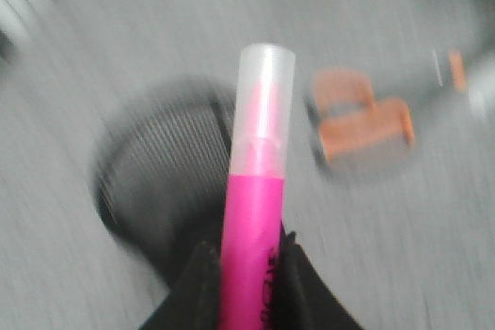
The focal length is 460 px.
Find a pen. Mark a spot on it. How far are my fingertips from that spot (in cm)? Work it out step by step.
Where the fingertips would meet: at (248, 277), depth ≈ 11.6 cm
Pen: at (261, 127), depth ≈ 11.3 cm
Ahead = object depth - fingertip depth = 11.3 - 11.6 = -0.3 cm
Right of the fingertips ≈ 0.3 cm
Down from the fingertips ≈ -3.8 cm
Distance = √(ahead² + right² + down²) = √((-0.3)² + 0.3² + (-3.8)²) = 3.8 cm
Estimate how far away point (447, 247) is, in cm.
27.6
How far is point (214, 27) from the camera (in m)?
0.438
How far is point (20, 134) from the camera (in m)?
0.398
